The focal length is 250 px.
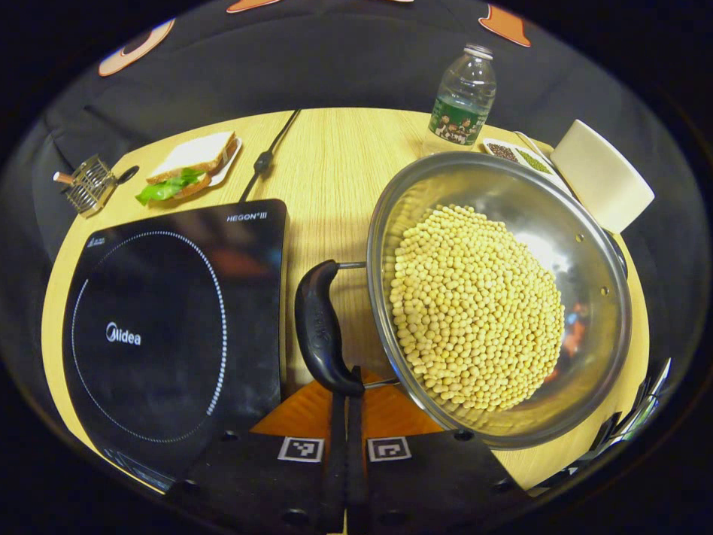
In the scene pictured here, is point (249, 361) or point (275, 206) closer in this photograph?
point (249, 361)

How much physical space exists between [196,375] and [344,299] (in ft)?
0.440

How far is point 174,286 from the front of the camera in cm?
15.0

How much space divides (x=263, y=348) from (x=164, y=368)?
84mm

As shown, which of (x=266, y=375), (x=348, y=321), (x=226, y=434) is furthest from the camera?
(x=348, y=321)

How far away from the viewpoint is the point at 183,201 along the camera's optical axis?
9.57 inches

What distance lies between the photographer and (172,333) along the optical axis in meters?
0.131

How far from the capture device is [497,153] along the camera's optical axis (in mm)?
313

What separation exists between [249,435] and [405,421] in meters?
0.062

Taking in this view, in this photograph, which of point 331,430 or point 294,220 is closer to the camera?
point 331,430

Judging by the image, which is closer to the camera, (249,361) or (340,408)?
(340,408)

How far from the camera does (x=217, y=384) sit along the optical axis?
117mm

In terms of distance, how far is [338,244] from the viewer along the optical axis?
0.725 feet

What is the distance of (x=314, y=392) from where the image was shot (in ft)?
0.352

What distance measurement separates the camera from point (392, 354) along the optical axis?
0.103 meters

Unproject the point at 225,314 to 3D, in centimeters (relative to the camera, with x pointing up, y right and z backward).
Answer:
(-3.7, -8.9, -14.4)

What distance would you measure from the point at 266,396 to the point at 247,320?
5.7cm

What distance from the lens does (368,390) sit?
10.9 cm

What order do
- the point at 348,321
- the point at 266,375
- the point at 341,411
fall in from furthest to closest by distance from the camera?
the point at 348,321 > the point at 266,375 > the point at 341,411

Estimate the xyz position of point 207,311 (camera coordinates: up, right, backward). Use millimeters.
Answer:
(-35, -104, -143)

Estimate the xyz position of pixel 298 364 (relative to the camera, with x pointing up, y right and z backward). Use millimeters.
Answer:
(-82, -43, -162)

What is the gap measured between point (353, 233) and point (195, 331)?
16.7cm

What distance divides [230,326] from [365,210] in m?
0.179
